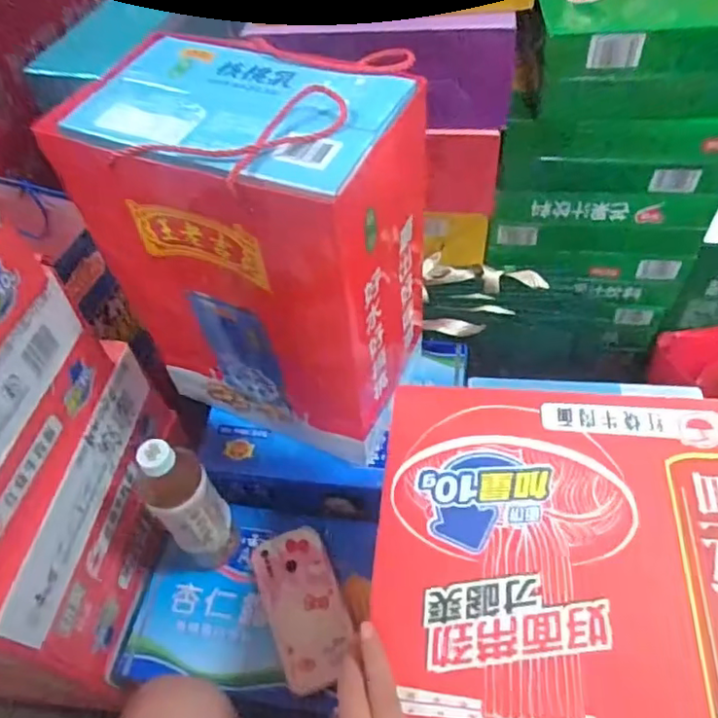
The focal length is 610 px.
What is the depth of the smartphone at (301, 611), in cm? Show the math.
Edge pixels: (280, 534), (329, 687)
True size across the line of sight ≈ 17.3 cm
Size in pixels = √((329 − 280)² + (687 − 534)²) = 161 px
Distance from the camera = focal length × true size ÷ size in pixels = 610 × 17.3 ÷ 161 = 65.5 cm
